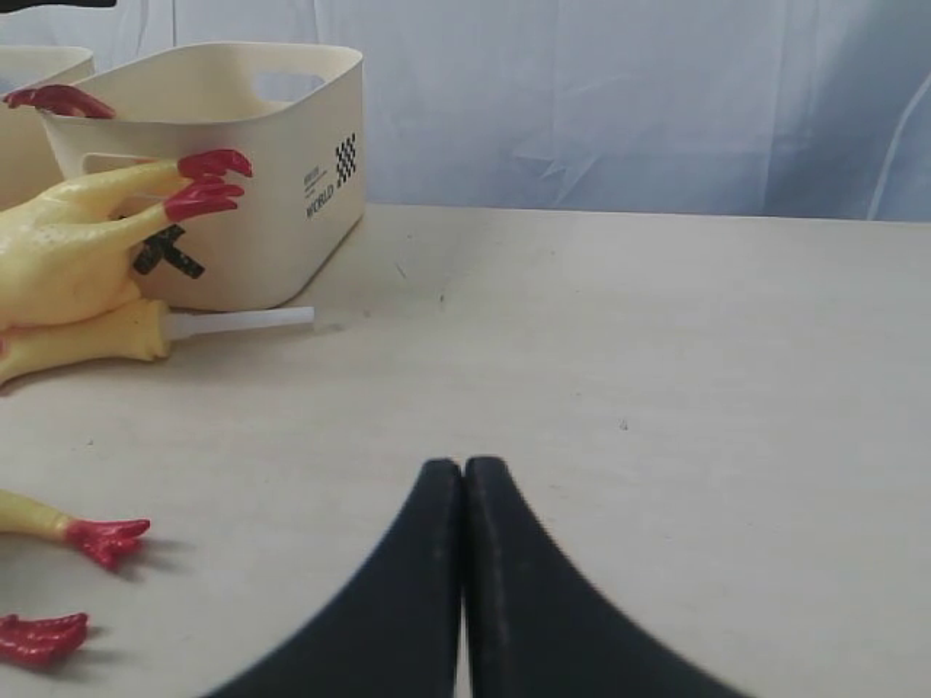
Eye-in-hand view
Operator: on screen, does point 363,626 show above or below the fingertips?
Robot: below
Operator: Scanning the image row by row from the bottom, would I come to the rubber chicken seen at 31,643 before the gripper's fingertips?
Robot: yes
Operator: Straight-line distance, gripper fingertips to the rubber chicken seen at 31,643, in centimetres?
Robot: 26.2
